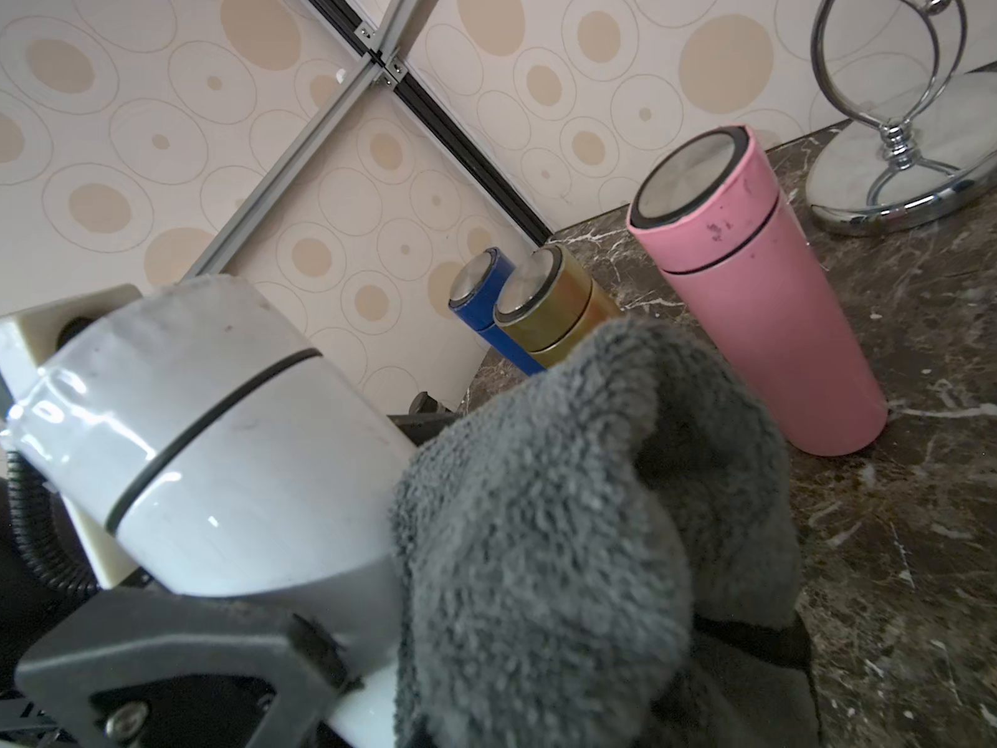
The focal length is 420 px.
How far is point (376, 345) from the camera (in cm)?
72.7
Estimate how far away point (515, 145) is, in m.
0.745
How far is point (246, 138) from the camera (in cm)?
61.6
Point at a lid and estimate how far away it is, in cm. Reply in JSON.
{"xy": [470, 276], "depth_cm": 34.8}
